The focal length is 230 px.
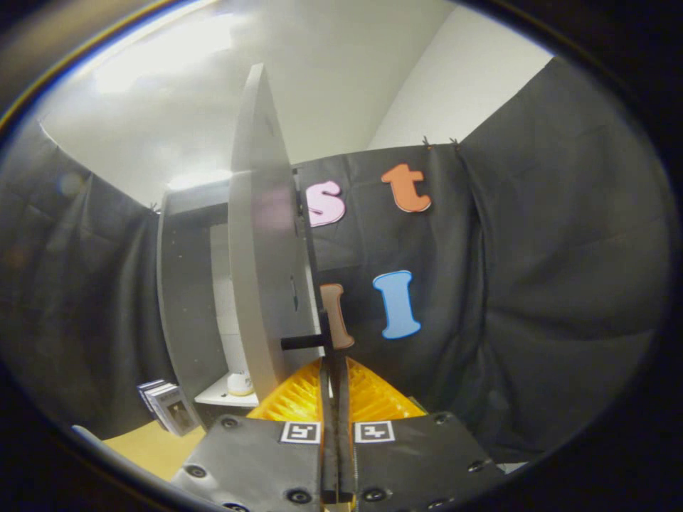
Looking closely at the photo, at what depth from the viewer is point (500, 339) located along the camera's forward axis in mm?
721

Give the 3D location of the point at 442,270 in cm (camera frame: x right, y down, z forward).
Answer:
(41.2, 6.5, 88.5)

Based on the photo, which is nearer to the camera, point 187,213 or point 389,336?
point 187,213

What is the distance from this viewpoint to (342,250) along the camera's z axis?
0.977 metres

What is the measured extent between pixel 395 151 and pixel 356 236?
1.784 ft

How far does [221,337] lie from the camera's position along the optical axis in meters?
0.668

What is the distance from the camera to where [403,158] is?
1.011 m

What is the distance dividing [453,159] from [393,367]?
44.68 inches

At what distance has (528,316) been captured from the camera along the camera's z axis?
0.603 metres

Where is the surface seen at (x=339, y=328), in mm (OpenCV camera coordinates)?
(-6, 350, 934)

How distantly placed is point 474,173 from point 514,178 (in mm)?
242

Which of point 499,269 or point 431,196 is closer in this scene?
point 499,269

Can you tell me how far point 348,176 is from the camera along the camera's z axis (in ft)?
3.402

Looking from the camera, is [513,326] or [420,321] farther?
[420,321]

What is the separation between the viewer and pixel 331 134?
2.171 m

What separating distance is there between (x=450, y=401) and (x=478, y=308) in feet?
1.748

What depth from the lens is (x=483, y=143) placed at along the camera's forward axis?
2.562 ft
